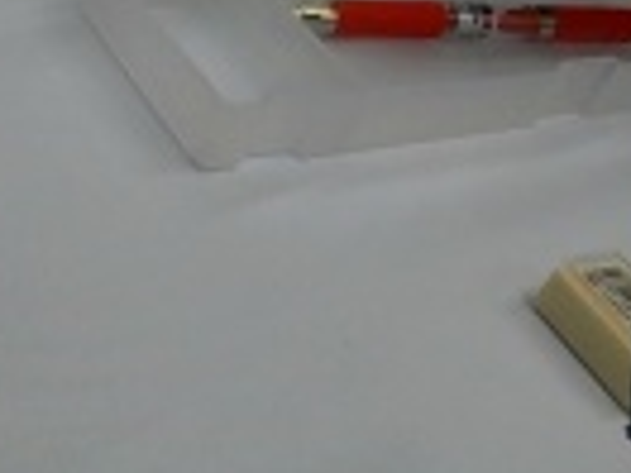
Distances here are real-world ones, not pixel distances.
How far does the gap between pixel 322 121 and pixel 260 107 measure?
2.2cm

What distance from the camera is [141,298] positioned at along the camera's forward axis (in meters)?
0.21

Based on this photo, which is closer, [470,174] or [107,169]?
[107,169]

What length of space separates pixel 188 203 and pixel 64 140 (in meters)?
0.03

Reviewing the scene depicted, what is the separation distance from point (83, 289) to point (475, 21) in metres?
0.17

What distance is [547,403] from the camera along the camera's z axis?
0.749 feet

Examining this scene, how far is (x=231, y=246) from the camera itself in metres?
0.23

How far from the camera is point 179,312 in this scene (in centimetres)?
20.8

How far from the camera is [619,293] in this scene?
0.24 metres

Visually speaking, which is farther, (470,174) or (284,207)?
(470,174)

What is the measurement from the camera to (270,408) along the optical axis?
0.20 m

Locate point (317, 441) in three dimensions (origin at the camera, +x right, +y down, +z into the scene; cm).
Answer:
(-0.1, 3.8, 19.8)

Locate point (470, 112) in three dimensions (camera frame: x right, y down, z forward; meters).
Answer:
(0.040, -0.034, 0.292)

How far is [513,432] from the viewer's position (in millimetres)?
218

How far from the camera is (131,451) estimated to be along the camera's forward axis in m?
0.18

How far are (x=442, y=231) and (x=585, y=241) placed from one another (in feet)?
0.14

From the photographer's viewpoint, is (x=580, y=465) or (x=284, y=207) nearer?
(x=580, y=465)

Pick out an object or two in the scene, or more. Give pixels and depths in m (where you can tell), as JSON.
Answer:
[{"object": "eraser", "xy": [599, 312], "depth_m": 0.236}, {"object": "open clear case", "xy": [212, 88]}]
